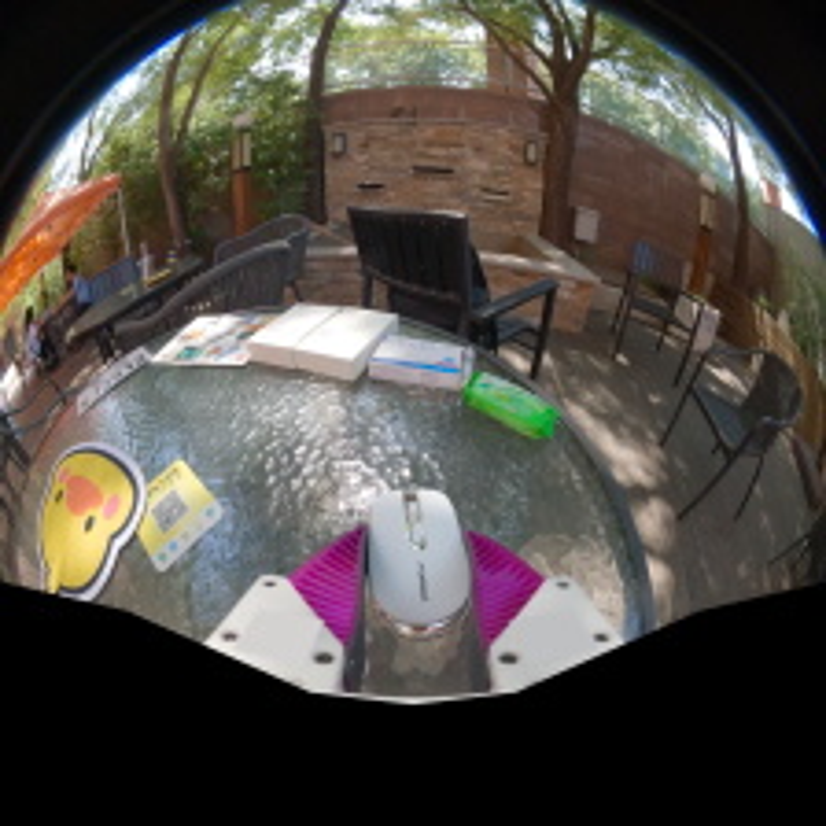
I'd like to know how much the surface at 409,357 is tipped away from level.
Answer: 1 deg.
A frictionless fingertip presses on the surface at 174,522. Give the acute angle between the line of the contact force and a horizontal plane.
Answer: 89 deg.
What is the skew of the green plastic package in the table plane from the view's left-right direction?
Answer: 39 deg.
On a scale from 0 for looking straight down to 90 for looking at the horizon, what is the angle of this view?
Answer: 49 deg.
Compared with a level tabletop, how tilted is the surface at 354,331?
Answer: 3 deg.
